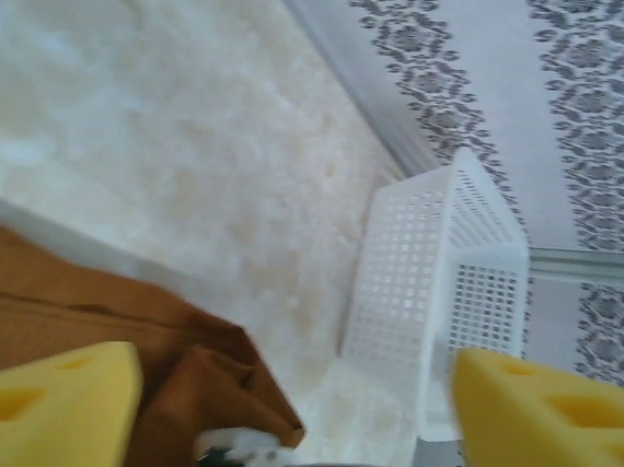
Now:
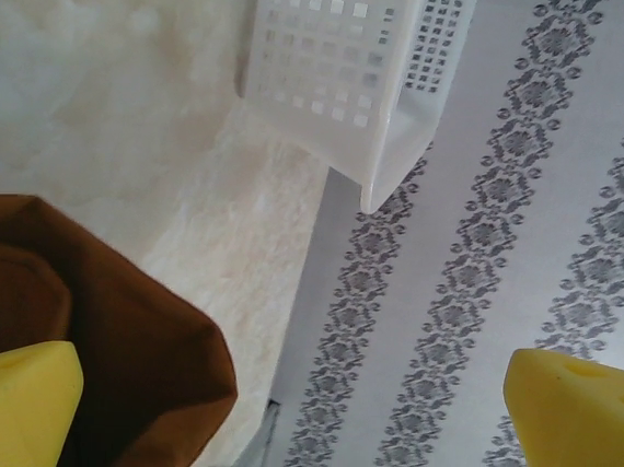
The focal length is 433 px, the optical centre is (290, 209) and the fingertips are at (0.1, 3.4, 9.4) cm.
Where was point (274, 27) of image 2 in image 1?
[361, 315]
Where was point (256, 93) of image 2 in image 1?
[349, 355]
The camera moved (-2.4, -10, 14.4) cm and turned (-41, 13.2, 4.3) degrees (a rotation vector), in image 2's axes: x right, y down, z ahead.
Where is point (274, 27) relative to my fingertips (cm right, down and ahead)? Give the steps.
In image 1: (361, 315)
Lens distortion: small
Corrected for the turn = (361, 315) rotated by (41, -13.2, -4.3) degrees = (253, -17)
Shift in y = -17 − 27 = -44 px
Pixels from centre = -17 − 209 = -226 px
Depth = (focal length × move down − pixels from centre × move ahead) ÷ shift = (433 × (-10) − (-226) × 14.4) ÷ (-44) = (-4330 − (-3254.4)) ÷ (-44) = -1075.6 ÷ (-44) = 24.4 cm
Right of the camera = (x − centre x) × depth ÷ focal length = (274 − 290) × 24.4 ÷ 433 = -0.9 cm
Down from the camera = (y − centre y) × depth ÷ focal length = (27 − 209) × 24.4 ÷ 433 = -10.3 cm
Offset = (right, down, depth) − fingertips = (-0.9, -10.3, 24.4) − (0.1, 3.4, 9.4) = (-1.0, -13.7, 15.0) cm
Would the fingertips close on that exact spot? no
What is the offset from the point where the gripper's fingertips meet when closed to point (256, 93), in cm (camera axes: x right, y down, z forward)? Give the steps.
In image 1: (349, 355)
Lens distortion: small
Corrected for the turn = (349, 355) rotated by (41, -13.2, -4.3) degrees = (243, 29)
Shift in y = 29 − 93 = -64 px
Pixels from centre = 29 − 209 = -180 px
Depth = (focal length × move down − pixels from centre × move ahead) ÷ shift = (433 × (-10) − (-180) × 14.4) ÷ (-64) = (-4330 − (-2592)) ÷ (-64) = -1738 ÷ (-64) = 27.2 cm
Right of the camera = (x − centre x) × depth ÷ focal length = (256 − 290) × 27.2 ÷ 433 = -2.1 cm
Down from the camera = (y − centre y) × depth ÷ focal length = (93 − 209) × 27.2 ÷ 433 = -7.3 cm
Offset = (right, down, depth) − fingertips = (-2.1, -7.3, 27.2) − (0.1, 3.4, 9.4) = (-2.2, -10.7, 17.8) cm
Would the fingertips close on that exact spot? no
